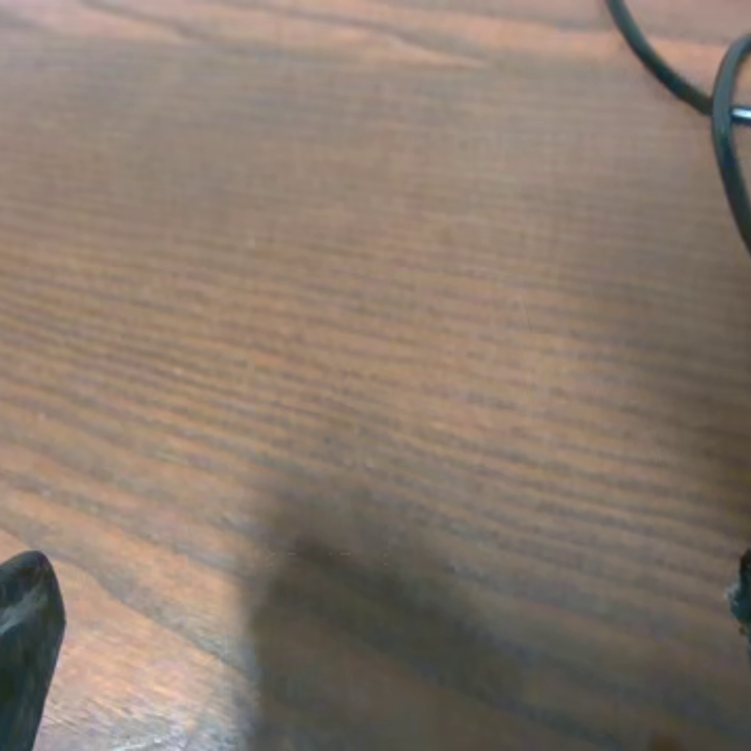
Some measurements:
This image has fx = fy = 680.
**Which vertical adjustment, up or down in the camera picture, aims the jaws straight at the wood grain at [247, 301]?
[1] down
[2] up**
2

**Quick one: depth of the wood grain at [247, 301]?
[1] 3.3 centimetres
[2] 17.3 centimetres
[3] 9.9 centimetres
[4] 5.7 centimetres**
2

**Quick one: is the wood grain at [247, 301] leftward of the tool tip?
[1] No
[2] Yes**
2

